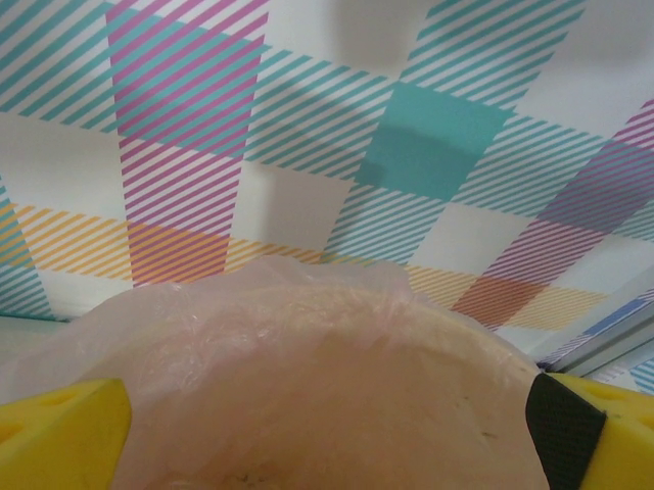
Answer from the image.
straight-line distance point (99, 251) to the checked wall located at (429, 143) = 30.4 cm.
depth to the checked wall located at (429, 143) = 29.5 cm.
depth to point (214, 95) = 25.9 cm.
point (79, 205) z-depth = 32.4 cm.
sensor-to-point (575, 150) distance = 30.6 cm.
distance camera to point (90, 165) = 29.6 cm.
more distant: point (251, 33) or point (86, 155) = Point (86, 155).
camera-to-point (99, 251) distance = 36.7 cm.
